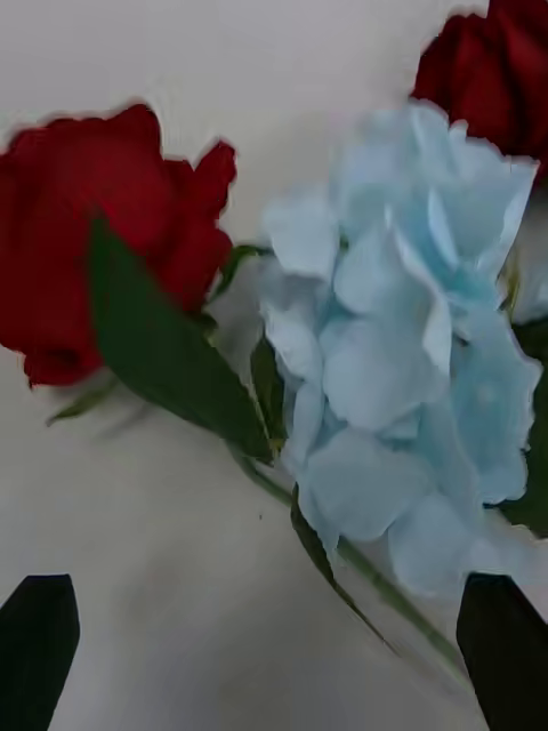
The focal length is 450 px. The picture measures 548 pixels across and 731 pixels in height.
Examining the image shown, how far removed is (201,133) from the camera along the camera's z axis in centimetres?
20.6

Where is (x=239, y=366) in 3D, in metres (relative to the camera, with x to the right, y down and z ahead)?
(-0.013, 0.000, 0.186)

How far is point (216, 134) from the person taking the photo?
0.208 metres

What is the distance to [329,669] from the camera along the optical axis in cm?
17.1

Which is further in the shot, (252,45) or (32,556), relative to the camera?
(252,45)

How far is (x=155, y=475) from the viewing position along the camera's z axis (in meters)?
0.166

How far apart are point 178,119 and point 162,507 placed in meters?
0.170

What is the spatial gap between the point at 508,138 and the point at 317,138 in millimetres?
89

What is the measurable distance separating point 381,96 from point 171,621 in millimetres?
278

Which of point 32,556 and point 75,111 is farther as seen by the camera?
point 75,111

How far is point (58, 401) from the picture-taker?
161 millimetres

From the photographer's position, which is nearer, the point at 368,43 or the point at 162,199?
the point at 162,199

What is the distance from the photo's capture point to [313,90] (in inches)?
9.24

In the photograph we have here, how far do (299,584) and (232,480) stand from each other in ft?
0.159

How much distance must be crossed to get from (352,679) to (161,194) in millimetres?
187

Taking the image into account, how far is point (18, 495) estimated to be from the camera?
15.0cm

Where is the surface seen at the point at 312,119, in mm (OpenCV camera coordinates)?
(21, -128, 230)

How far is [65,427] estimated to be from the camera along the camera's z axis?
159 mm

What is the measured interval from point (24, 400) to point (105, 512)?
0.049 m

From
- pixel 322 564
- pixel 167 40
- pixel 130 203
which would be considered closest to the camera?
pixel 130 203

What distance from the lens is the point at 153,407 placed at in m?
0.171

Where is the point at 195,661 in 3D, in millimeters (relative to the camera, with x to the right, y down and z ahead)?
(-27, 104, 156)

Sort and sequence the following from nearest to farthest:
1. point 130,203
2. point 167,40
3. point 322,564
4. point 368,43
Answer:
1. point 130,203
2. point 322,564
3. point 167,40
4. point 368,43
